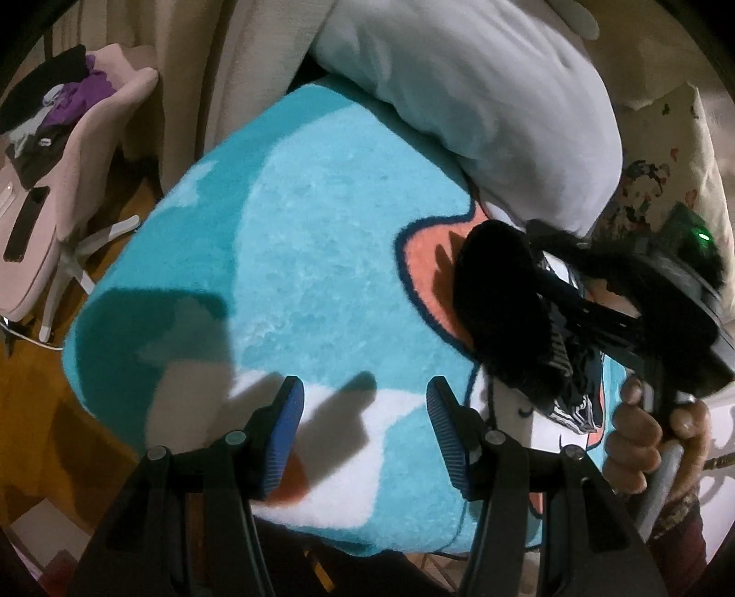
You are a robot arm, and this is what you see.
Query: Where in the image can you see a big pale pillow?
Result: (483, 92)
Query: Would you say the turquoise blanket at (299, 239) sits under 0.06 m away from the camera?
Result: No.
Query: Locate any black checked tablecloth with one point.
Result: Not in this picture.
